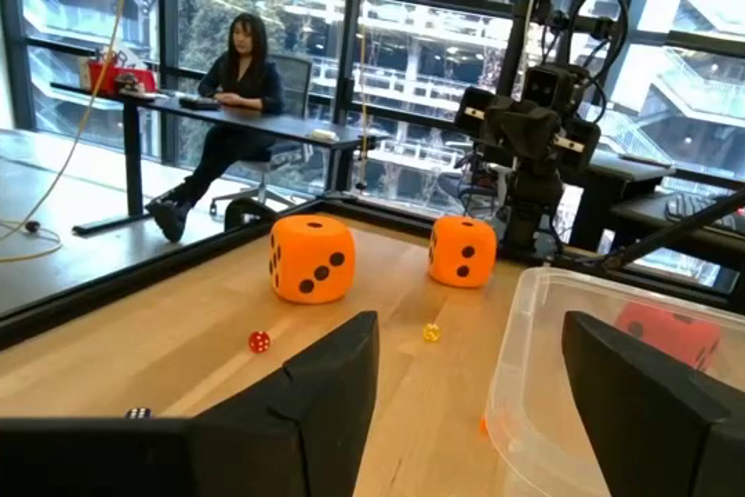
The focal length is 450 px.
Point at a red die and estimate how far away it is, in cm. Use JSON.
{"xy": [680, 336], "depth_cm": 28.6}
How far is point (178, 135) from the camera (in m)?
3.263
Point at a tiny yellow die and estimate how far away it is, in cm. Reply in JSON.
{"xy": [432, 332], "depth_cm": 41.8}
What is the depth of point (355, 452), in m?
0.084
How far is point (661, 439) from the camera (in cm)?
6.8
